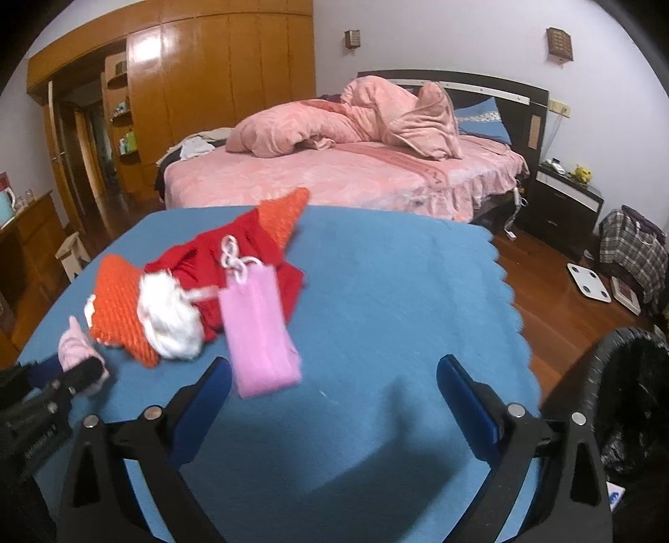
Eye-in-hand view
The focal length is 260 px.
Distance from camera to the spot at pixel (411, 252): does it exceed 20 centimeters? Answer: Yes
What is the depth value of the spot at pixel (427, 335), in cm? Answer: 18 centimeters
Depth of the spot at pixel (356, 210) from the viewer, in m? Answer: 0.34 meters
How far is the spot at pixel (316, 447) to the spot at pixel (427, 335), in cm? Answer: 11 centimeters
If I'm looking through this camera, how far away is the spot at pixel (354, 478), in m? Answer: 0.11 meters
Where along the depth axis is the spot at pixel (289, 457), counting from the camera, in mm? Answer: 117 millimeters
